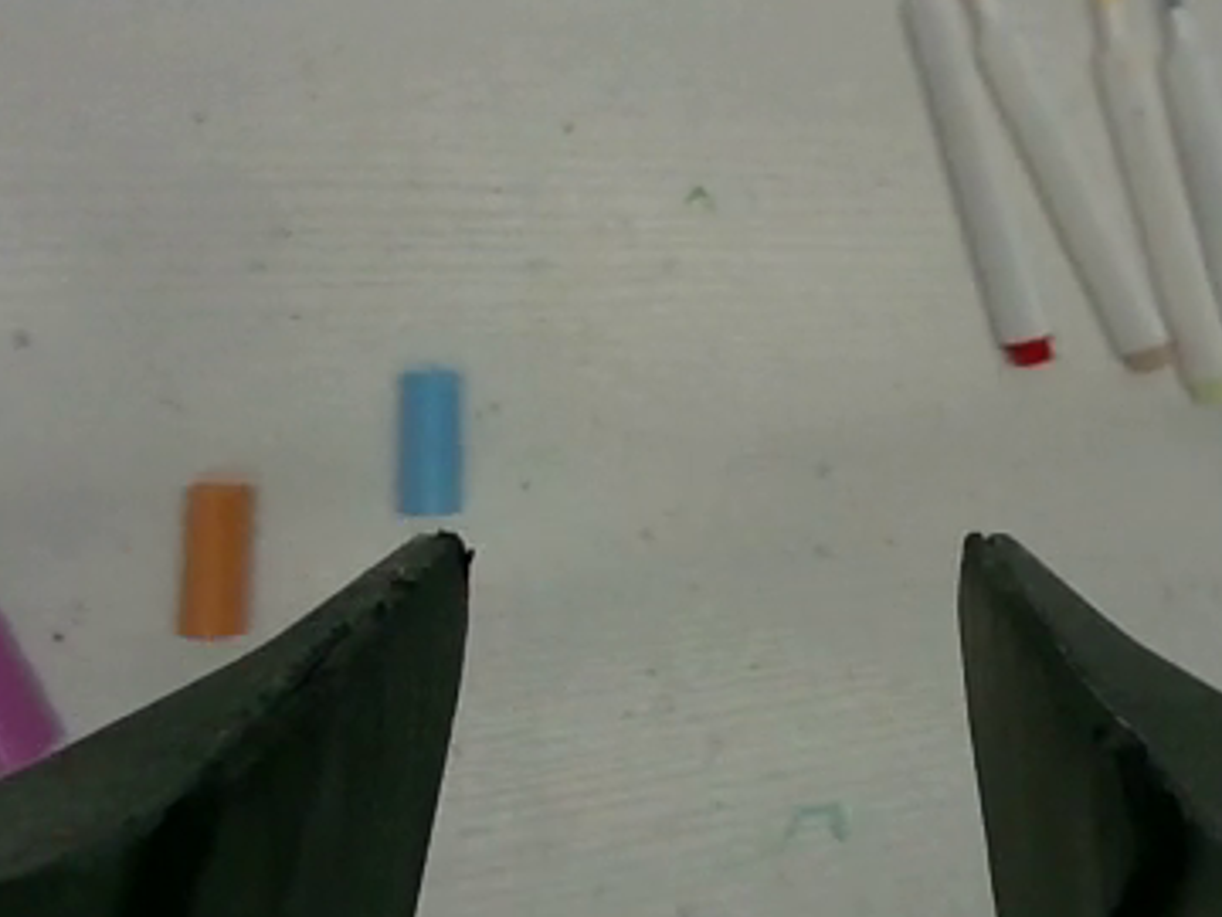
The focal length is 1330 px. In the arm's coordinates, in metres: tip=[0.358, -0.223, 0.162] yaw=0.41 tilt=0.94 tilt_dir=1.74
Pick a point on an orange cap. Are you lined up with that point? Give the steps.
Orange cap: at (222, 507)
Where the gripper would land if lowered straight down: (545, 499)
Offset right in the picture ≈ -0.065 m
Offset up in the picture ≈ 0.000 m
Picture right, in the arm's axes = (cos(yaw), sin(yaw)) = (cos(0.41), sin(0.41)) = (0.917, 0.399)
Picture up, in the arm's axes = (-sin(yaw), cos(yaw)) = (-0.399, 0.917)
Move = offset right × picture right + offset up × picture up = -0.065 × (0.917, 0.399) + 0.000 × (-0.399, 0.917) = (-0.060, -0.026) m
New position = tip + move = (0.358, -0.223) + (-0.060, -0.026) = (0.298, -0.249) m
Length of the move = √((-0.060)² + (-0.026)²) = 0.065 m
Lined up (within 0.02 m)? 0.065 ≥ 0.02, so no
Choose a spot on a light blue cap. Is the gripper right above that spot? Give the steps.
Light blue cap: at (432, 402)
Where the gripper would land if lowered straight down: (545, 499)
Offset right in the picture ≈ -0.024 m
Offset up in the picture ≈ 0.022 m
Picture right, in the arm's axes = (cos(yaw), sin(yaw)) = (cos(0.41), sin(0.41)) = (0.917, 0.399)
Picture up, in the arm's axes = (-sin(yaw), cos(yaw)) = (-0.399, 0.917)
Move = offset right × picture right + offset up × picture up = -0.024 × (0.917, 0.399) + 0.022 × (-0.399, 0.917) = (-0.031, 0.011) m
New position = tip + move = (0.358, -0.223) + (-0.031, 0.011) = (0.327, -0.212) m
Length of the move = √((-0.031)² + 0.011²) = 0.033 m
Lined up (within 0.02 m)? 0.033 ≥ 0.02, so no
